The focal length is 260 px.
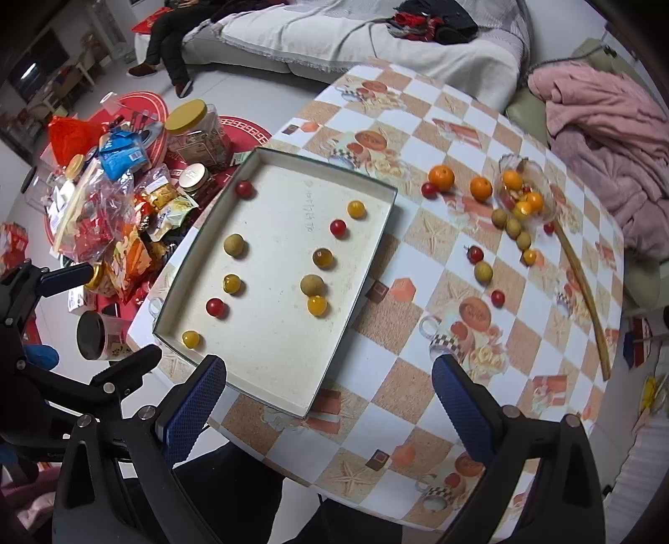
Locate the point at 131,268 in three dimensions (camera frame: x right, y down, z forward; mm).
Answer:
(-392, -34, 403)

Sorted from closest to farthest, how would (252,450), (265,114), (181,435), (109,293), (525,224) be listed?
(181,435) → (252,450) → (525,224) → (109,293) → (265,114)

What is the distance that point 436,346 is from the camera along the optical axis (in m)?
0.282

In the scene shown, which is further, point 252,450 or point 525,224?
point 525,224

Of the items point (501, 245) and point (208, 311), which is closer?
point (208, 311)

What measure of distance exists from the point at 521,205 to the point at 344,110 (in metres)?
0.330

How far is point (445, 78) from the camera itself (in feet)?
1.813

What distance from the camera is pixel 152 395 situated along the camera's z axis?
0.806 m

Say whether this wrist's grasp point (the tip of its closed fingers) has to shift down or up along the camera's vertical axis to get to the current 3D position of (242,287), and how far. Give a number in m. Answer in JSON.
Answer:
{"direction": "up", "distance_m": 0.034}

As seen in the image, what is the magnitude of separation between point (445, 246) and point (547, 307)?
0.655ft

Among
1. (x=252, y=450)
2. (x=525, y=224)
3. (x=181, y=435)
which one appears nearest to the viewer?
(x=181, y=435)

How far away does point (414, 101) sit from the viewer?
38.1 centimetres

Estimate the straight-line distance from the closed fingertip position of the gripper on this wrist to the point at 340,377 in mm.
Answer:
163

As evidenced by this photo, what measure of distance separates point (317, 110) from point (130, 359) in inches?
17.69

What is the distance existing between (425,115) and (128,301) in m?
0.726

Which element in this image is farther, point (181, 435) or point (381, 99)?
point (381, 99)

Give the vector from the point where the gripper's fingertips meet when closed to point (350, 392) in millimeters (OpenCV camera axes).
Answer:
(24, 84, 144)

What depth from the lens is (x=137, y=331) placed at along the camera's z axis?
290mm

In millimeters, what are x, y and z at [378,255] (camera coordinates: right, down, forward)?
(61, -37, 310)

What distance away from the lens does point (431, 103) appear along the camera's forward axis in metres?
0.379

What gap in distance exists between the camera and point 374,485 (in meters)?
0.237

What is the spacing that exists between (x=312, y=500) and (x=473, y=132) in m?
1.196

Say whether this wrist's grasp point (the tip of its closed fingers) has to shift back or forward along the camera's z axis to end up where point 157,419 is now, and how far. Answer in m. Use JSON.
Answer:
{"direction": "back", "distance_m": 0.065}

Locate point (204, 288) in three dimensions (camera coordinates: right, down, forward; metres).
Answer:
(-0.157, 0.003, 0.300)

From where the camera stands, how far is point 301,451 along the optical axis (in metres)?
0.253

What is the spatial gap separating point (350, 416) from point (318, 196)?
0.906 ft

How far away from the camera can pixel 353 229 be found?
315 mm
